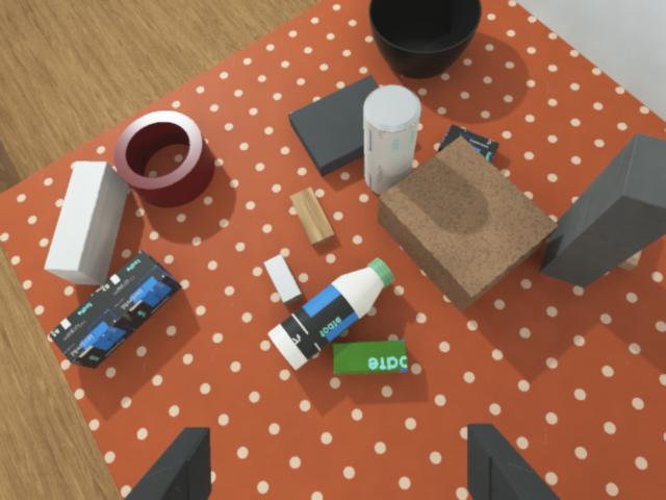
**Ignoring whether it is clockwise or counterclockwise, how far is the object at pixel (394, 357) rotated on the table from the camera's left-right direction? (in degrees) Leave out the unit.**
2

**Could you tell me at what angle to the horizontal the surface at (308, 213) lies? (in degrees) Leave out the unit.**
0

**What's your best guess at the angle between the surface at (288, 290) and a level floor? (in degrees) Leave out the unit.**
0

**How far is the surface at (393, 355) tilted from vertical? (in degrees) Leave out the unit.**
90

